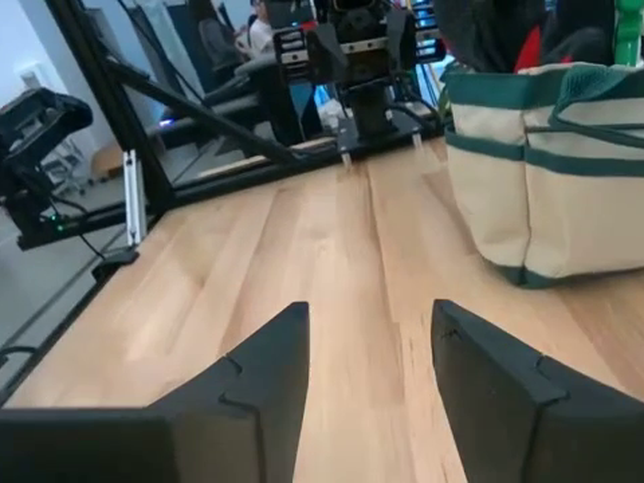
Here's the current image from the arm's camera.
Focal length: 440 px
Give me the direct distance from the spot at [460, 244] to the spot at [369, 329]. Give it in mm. I'd say 121 millimeters.
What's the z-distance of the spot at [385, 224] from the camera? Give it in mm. I'd estimate 447 millimeters.
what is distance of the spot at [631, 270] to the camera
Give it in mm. 286 millimeters.
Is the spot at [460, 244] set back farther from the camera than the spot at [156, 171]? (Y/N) N
